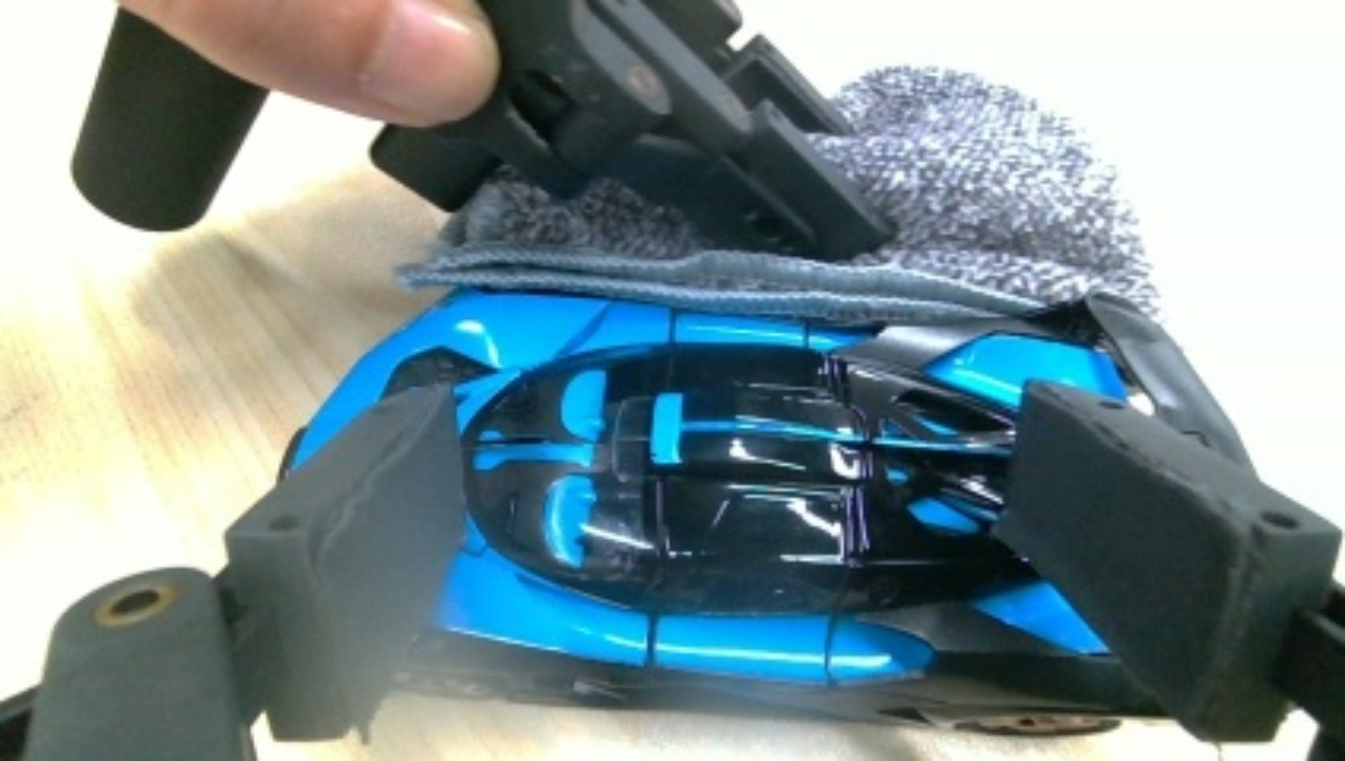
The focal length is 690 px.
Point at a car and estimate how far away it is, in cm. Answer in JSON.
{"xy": [734, 470], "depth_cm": 9.7}
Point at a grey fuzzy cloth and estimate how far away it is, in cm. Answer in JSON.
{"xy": [988, 182], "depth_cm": 12.8}
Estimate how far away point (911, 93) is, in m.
0.15
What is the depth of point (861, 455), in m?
0.10
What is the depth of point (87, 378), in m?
0.14
